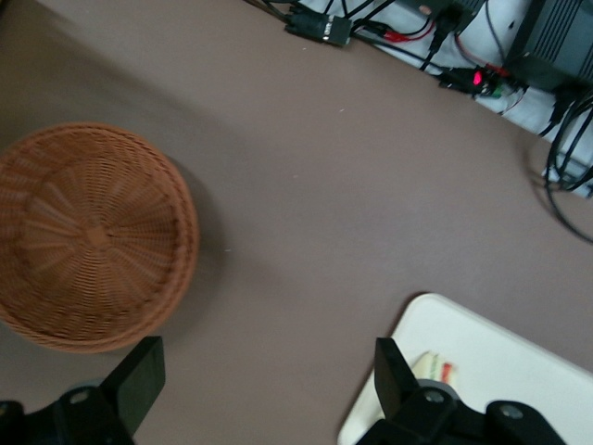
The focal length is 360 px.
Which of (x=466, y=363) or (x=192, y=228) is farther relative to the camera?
(x=466, y=363)

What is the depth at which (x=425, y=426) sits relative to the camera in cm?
9.0

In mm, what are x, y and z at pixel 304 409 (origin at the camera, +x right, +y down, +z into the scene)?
(8, 260, 511)

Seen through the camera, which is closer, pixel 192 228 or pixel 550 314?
pixel 192 228

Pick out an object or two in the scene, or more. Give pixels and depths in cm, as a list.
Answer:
- basket (89,236): 48.9 cm

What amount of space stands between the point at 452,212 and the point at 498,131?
13.3 cm

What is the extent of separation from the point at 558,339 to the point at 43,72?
82.3cm

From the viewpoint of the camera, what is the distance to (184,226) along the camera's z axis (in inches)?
17.67

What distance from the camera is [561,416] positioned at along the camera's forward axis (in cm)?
51.3

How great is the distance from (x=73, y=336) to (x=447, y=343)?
50.5 centimetres

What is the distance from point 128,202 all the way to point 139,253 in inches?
2.80

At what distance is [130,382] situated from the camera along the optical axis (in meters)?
0.12

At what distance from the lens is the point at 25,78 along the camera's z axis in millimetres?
502

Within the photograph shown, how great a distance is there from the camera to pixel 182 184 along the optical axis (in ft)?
1.47

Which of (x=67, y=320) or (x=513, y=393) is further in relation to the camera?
(x=513, y=393)

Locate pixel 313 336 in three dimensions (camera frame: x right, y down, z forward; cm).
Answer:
(2.1, 15.6, 50.9)

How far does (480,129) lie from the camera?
507mm

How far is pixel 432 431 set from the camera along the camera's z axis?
88 millimetres
